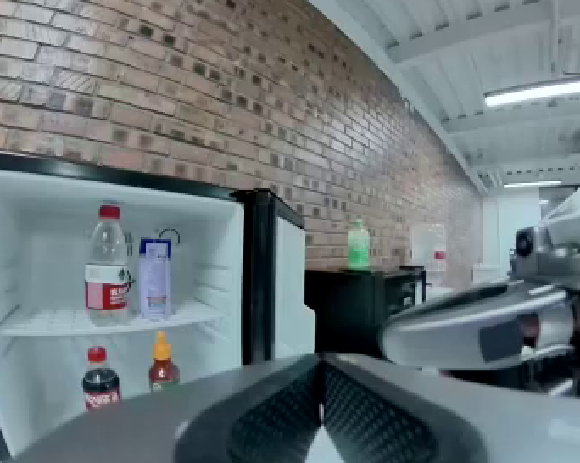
range to the green bottle located at (358, 248) (cm):
106.6
closer to camera (the dark cola bottle located at (102, 382) vs the surface at (202, 333)):
dark cola bottle located at (102, 382)
distance camera to the orange-capped bottle located at (160, 363) (cm):
38.5
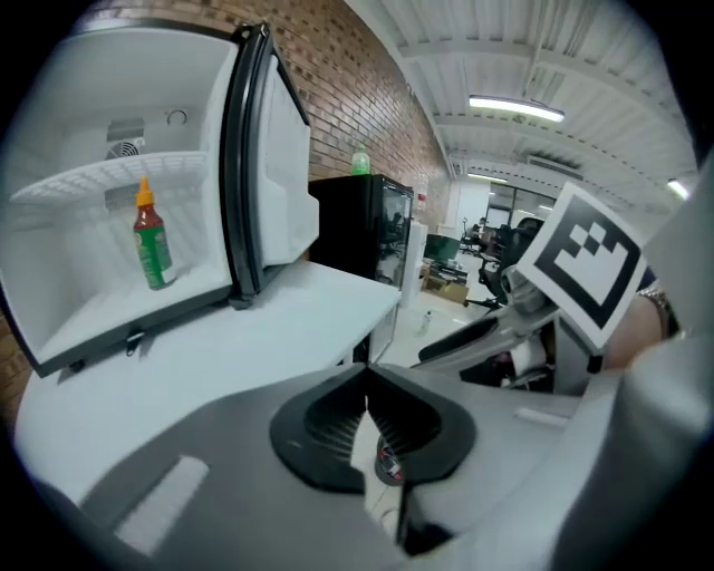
range to the surface at (502, 216) (cm):
398.6
closer to camera (the surface at (450, 241) vs the surface at (488, 306)):
surface at (488, 306)
distance camera to the surface at (259, 339) (cm):
21.1
